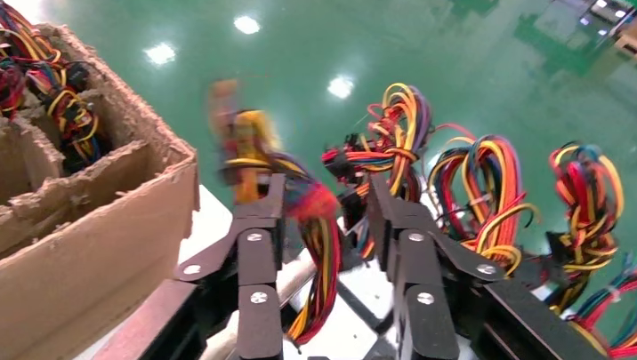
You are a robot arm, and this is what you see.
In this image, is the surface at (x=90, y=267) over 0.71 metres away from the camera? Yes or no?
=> No
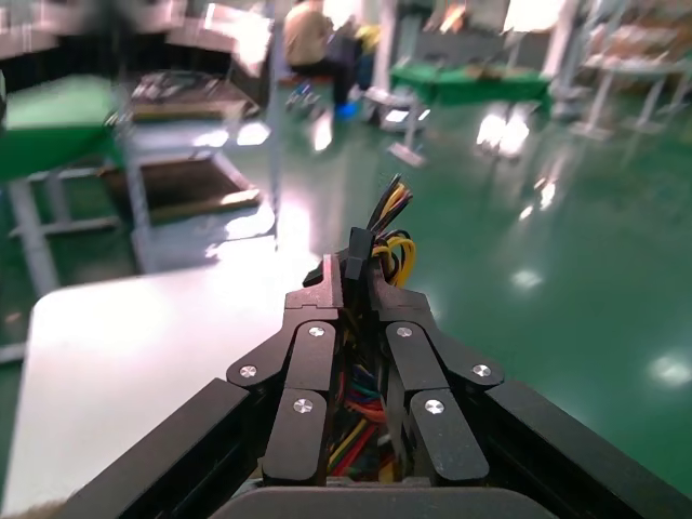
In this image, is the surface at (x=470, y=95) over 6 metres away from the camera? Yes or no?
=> No
